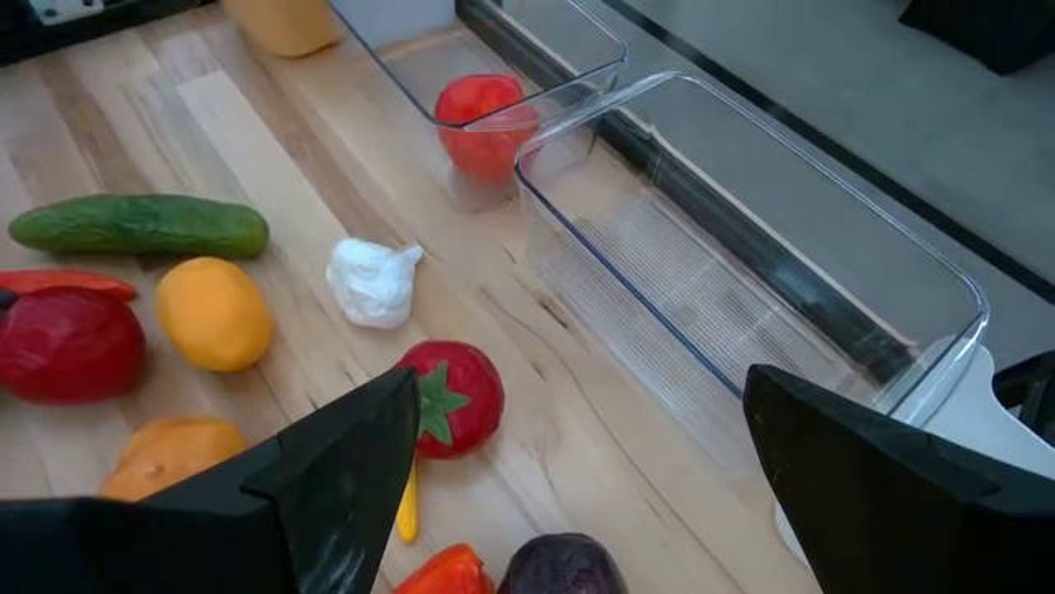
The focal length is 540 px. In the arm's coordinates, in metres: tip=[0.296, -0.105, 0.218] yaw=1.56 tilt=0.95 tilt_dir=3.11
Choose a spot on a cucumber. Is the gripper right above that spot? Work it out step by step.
Cucumber: pixel (140, 226)
Where the gripper would land: (542, 545)
Error right in the image ≈ -0.269 m
Error up in the image ≈ 0.192 m
Image right, in the arm's axes = (cos(yaw), sin(yaw)) = (cos(1.56), sin(1.56)) = (0.011, 1.000)
Image up, in the arm's axes = (-sin(yaw), cos(yaw)) = (-1.000, 0.011)
Move = error right * image right + error up * image up = -0.269 * (0.011, 1.000) + 0.192 * (-1.000, 0.011) = (-0.195, -0.267) m
New position = tip + move = (0.296, -0.105) + (-0.195, -0.267) = (0.101, -0.372) m
Length of the move = sqrt((-0.195)^2 + (-0.267)^2) = 0.331 m
Lined up (within 0.02 m)? 0.331 >= 0.02, so no
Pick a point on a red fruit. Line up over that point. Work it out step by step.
Red fruit: pixel (482, 129)
Where the gripper would land: (542, 545)
Error right in the image ≈ -0.039 m
Error up in the image ≈ 0.225 m
Image right, in the arm's axes = (cos(yaw), sin(yaw)) = (cos(1.56), sin(1.56)) = (0.011, 1.000)
Image up, in the arm's axes = (-sin(yaw), cos(yaw)) = (-1.000, 0.011)
Move = error right * image right + error up * image up = -0.039 * (0.011, 1.000) + 0.225 * (-1.000, 0.011) = (-0.225, -0.037) m
New position = tip + move = (0.296, -0.105) + (-0.225, -0.037) = (0.071, -0.142) m
Length of the move = sqrt((-0.225)^2 + (-0.037)^2) = 0.228 m
Lined up before the move (within 0.02 m)? 0.228 >= 0.02, so no
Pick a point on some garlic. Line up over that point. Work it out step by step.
Garlic: pixel (375, 281)
Where the gripper would land: (542, 545)
Error right in the image ≈ -0.103 m
Error up in the image ≈ 0.147 m
Image right, in the arm's axes = (cos(yaw), sin(yaw)) = (cos(1.56), sin(1.56)) = (0.011, 1.000)
Image up, in the arm's axes = (-sin(yaw), cos(yaw)) = (-1.000, 0.011)
Move = error right * image right + error up * image up = -0.103 * (0.011, 1.000) + 0.147 * (-1.000, 0.011) = (-0.148, -0.101) m
New position = tip + move = (0.296, -0.105) + (-0.148, -0.101) = (0.148, -0.206) m
Length of the move = sqrt((-0.148)^2 + (-0.101)^2) = 0.179 m
Lined up before the move (within 0.02 m)? 0.179 >= 0.02, so no
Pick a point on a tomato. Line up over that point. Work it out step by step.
Tomato: pixel (449, 396)
Where the gripper would land: (542, 545)
Error right in the image ≈ -0.049 m
Error up in the image ≈ 0.066 m
Image right, in the arm's axes = (cos(yaw), sin(yaw)) = (cos(1.56), sin(1.56)) = (0.011, 1.000)
Image up, in the arm's axes = (-sin(yaw), cos(yaw)) = (-1.000, 0.011)
Move = error right * image right + error up * image up = -0.049 * (0.011, 1.000) + 0.066 * (-1.000, 0.011) = (-0.067, -0.048) m
New position = tip + move = (0.296, -0.105) + (-0.067, -0.048) = (0.229, -0.153) m
Length of the move = sqrt((-0.067)^2 + (-0.048)^2) = 0.082 m
Lined up before the move (within 0.02 m)? 0.082 >= 0.02, so no
